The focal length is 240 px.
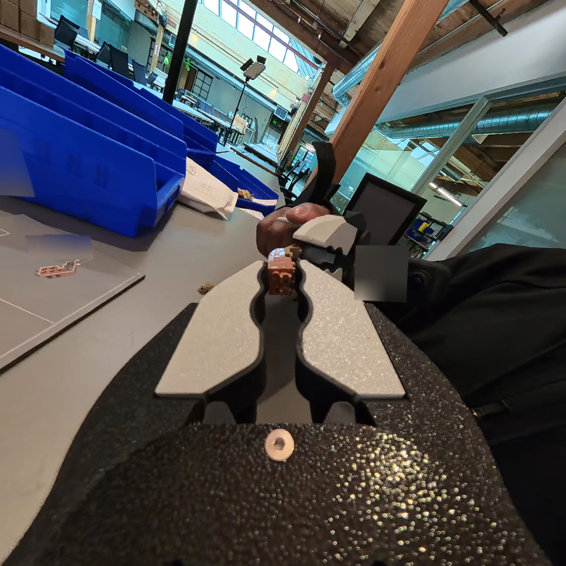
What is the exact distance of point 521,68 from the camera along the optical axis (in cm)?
212.1

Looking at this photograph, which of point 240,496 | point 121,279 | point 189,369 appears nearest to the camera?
point 240,496

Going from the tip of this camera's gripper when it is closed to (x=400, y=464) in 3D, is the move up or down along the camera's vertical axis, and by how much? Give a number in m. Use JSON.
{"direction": "down", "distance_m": 0.046}

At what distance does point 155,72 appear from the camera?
496.1cm

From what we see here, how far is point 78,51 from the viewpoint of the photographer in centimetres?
414.4

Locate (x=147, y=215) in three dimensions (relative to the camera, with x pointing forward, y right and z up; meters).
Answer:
(0.278, -0.158, 0.079)

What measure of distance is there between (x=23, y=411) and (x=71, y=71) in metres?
0.730

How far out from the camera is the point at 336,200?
429.9 cm

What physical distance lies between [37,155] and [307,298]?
30.9 centimetres

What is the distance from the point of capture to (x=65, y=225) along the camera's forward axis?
0.254 meters

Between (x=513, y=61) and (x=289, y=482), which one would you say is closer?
(x=289, y=482)

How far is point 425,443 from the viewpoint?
5.3 centimetres

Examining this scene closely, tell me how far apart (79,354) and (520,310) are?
412mm

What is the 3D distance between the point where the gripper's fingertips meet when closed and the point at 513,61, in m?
3.623

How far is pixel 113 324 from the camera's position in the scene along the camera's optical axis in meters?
0.191

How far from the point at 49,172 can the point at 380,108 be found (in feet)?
5.839

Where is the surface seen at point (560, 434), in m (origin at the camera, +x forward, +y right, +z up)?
(0.189, 0.221, -0.120)

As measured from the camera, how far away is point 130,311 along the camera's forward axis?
20.9 centimetres

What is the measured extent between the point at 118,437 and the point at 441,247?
2567mm

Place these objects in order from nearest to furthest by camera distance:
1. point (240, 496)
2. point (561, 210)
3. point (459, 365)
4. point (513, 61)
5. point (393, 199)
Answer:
point (240, 496) → point (459, 365) → point (393, 199) → point (561, 210) → point (513, 61)

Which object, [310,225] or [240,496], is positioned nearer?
[240,496]

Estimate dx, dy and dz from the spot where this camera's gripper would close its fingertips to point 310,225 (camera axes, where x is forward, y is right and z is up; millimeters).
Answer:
(17, 19, 28)

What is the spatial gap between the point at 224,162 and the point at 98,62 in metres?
4.952

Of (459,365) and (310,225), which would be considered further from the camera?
(459,365)

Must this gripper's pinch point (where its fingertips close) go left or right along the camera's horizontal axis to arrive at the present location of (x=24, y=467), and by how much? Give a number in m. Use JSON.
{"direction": "left", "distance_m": 0.121}

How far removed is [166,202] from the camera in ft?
1.024

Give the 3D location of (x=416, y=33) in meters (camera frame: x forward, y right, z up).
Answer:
(1.306, 0.734, 1.373)
